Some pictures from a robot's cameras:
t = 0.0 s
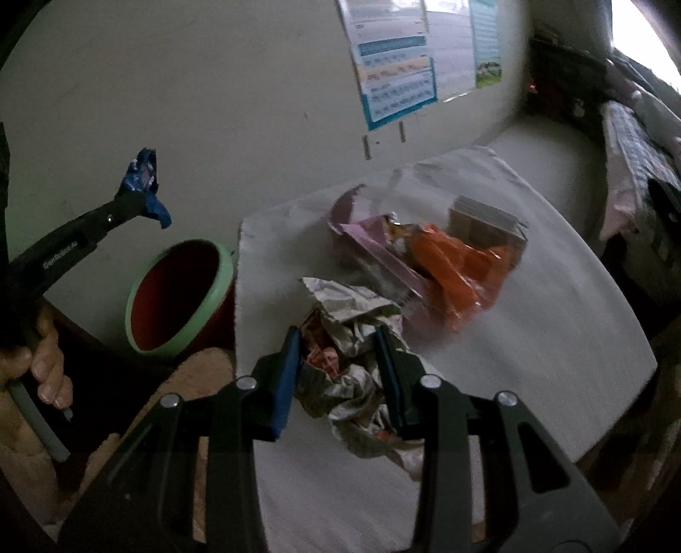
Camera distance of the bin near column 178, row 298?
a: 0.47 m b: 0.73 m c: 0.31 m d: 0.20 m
a: 0.47 m

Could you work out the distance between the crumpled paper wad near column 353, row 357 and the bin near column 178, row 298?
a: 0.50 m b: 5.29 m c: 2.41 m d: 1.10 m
a: 0.50 m

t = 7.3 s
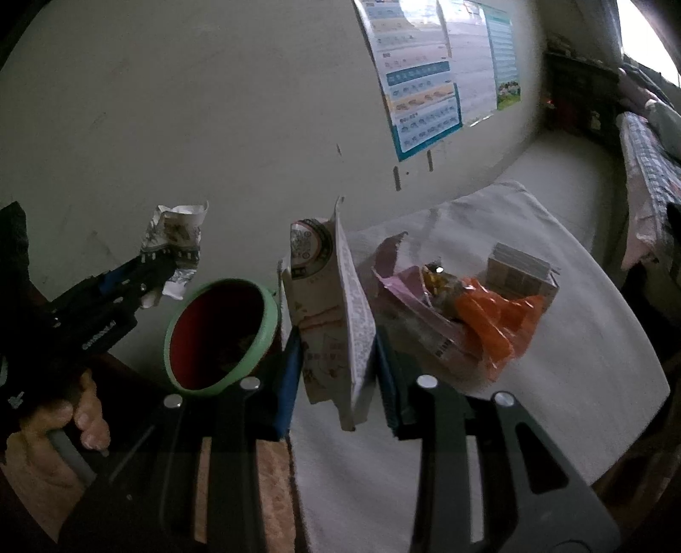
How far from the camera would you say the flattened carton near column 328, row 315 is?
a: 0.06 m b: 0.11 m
b: 0.11 m

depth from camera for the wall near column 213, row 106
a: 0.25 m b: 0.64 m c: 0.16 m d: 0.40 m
d: 0.40 m

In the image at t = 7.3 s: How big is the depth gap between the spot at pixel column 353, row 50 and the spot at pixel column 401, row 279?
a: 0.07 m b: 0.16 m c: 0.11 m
b: 0.16 m

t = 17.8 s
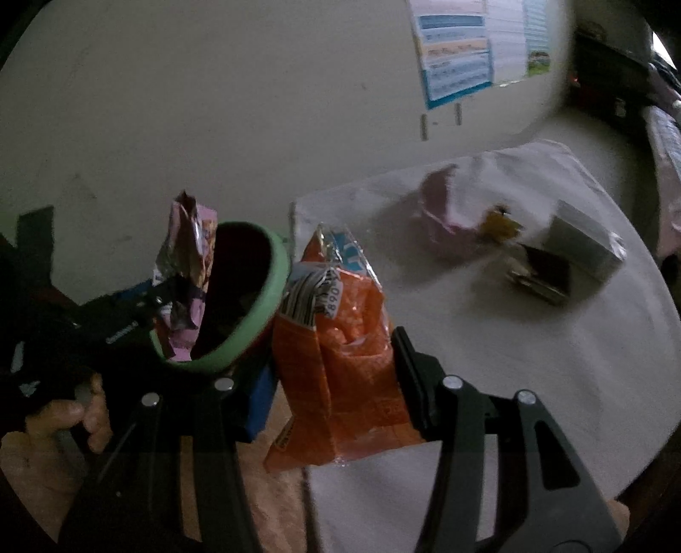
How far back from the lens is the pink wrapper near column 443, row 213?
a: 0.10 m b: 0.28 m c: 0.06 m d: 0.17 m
b: 0.28 m

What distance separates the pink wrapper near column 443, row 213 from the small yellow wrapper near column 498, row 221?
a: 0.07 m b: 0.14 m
a: 0.07 m

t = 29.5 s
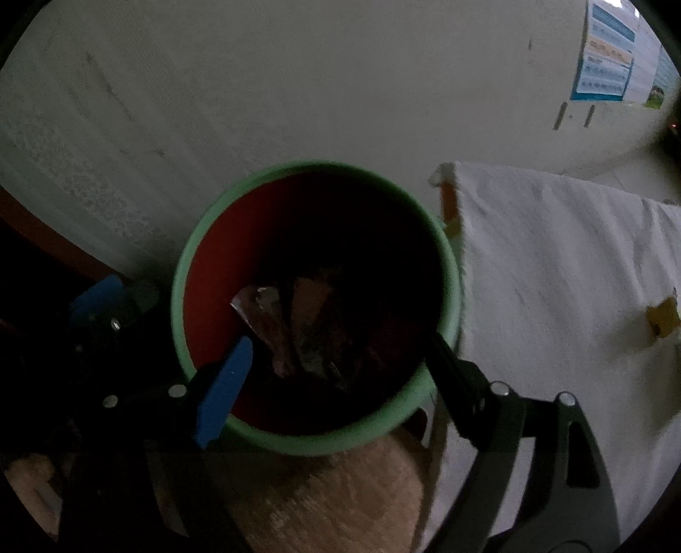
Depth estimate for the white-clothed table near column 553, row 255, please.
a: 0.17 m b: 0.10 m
a: 0.17 m

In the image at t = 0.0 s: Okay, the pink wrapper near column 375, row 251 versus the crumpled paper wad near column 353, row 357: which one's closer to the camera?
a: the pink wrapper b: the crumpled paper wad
b: the crumpled paper wad

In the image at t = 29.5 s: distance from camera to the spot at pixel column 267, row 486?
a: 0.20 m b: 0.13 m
b: 0.13 m

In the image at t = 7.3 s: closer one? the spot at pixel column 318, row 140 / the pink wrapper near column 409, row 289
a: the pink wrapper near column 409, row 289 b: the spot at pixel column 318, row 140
a: the pink wrapper near column 409, row 289

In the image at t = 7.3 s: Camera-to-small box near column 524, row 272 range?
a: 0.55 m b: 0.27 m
b: 0.27 m

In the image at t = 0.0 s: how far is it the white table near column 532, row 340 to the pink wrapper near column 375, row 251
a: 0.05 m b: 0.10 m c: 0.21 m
c: 0.21 m

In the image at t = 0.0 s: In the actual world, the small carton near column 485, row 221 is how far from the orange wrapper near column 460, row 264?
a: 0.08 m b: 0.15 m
a: 0.08 m

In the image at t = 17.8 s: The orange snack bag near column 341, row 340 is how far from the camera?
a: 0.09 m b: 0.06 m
a: 0.09 m

